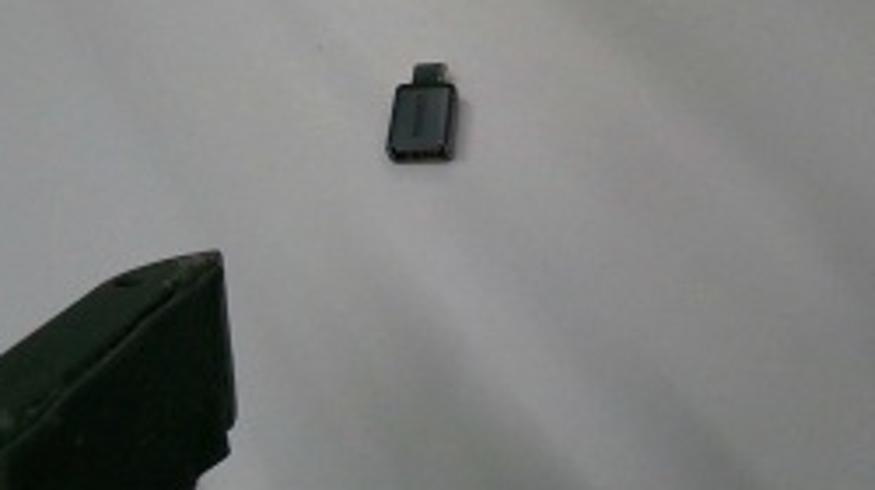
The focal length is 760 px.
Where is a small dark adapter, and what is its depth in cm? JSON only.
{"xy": [425, 106], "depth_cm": 17.5}
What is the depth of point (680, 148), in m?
0.172
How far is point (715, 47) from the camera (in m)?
0.186
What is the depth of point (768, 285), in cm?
15.3
